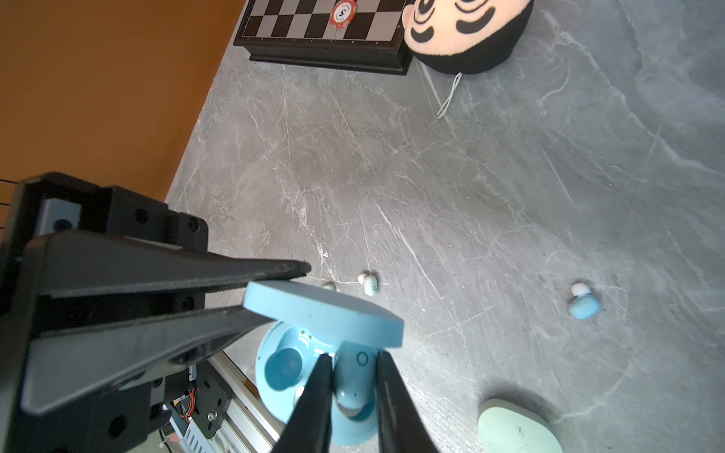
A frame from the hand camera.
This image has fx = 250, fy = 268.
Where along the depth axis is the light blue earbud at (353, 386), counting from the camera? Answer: approximately 85 mm
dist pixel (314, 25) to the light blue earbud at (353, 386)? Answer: approximately 419 mm
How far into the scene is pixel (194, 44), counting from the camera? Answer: approximately 516 mm
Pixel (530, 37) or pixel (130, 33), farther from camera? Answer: pixel (130, 33)
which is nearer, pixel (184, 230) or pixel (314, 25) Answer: pixel (184, 230)
